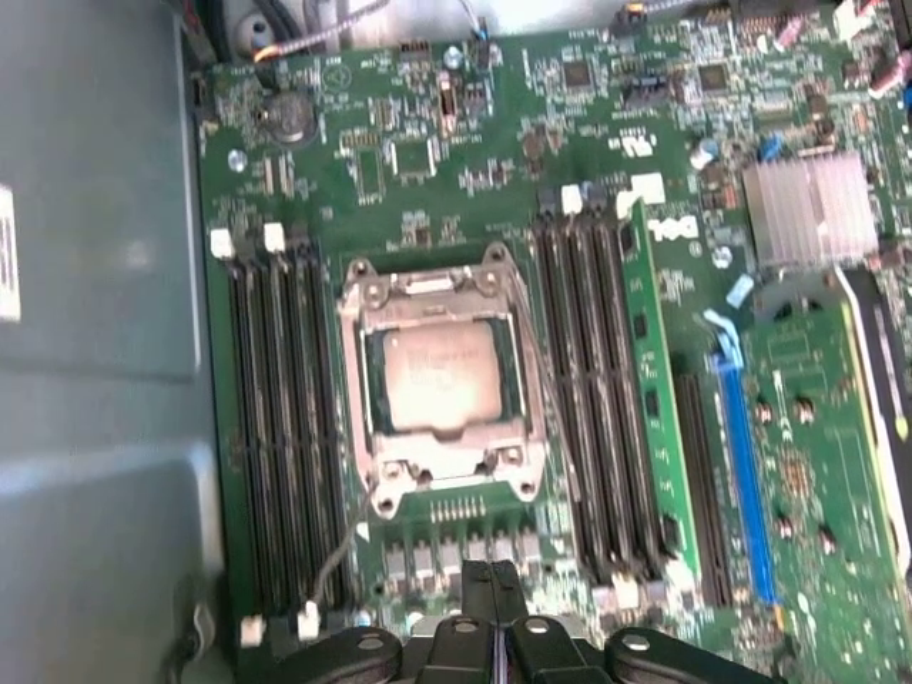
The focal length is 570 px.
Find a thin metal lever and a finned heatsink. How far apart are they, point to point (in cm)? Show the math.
Thin metal lever: pixel (339, 553), depth: about 21.5 cm
Finned heatsink: pixel (811, 211), depth: about 22.2 cm
Difference across the image: about 22.8 cm
Depth difference = 22.2 - 21.5 = 0.7 cm
Total distance = sqrt(difference across the image^2 + depth difference^2) = sqrt(22.8^2 + 0.7^2) = 22.8 cm
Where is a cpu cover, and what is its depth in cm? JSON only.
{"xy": [428, 291], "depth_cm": 22.2}
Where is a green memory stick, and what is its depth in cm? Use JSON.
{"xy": [644, 398], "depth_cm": 21.6}
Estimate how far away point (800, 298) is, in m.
0.18
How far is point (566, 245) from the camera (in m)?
0.23
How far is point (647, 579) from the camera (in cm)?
20.3
